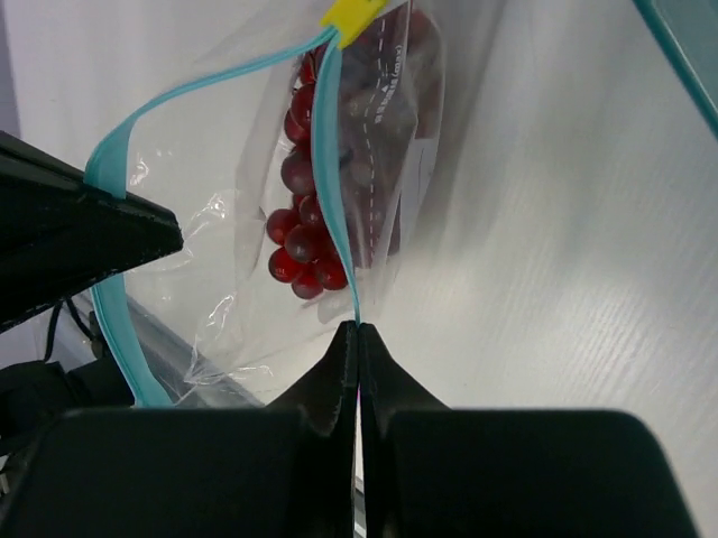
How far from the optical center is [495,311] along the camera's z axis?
0.777 feet

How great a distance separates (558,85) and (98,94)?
409 millimetres

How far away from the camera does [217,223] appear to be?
0.356 metres

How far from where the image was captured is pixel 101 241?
0.155 m

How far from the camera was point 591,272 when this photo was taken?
204 millimetres

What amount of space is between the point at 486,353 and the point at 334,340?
0.147 m

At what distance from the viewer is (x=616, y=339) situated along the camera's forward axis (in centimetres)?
20.5

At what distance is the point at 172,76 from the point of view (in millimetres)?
340

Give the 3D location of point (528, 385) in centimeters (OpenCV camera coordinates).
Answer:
(9.0, 6.0, 23.7)

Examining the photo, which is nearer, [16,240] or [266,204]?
[16,240]

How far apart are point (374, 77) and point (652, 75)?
0.113m

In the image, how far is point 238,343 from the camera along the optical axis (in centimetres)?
38.4

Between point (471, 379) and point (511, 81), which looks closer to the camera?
point (511, 81)

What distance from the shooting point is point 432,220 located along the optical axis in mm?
244

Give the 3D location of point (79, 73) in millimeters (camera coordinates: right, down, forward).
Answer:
(-274, -194, 419)

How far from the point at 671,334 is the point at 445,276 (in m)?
0.109
